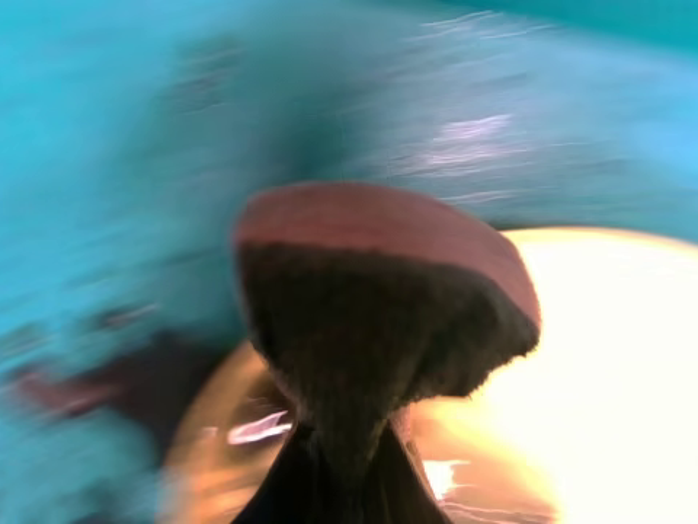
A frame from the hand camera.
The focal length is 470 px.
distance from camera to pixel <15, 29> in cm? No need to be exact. Around 11 centimetres.
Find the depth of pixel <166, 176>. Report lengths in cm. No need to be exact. Around 13 centimetres.
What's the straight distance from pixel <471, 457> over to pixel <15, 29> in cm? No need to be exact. Around 17 centimetres.
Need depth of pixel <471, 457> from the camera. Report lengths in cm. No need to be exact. Around 15 centimetres.
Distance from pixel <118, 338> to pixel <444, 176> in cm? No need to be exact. Around 10 centimetres.
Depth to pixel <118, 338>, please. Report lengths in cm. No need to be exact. Around 13 centimetres.
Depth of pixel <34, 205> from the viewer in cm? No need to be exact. Around 13 centimetres.
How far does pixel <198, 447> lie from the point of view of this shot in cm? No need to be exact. Around 14 centimetres.
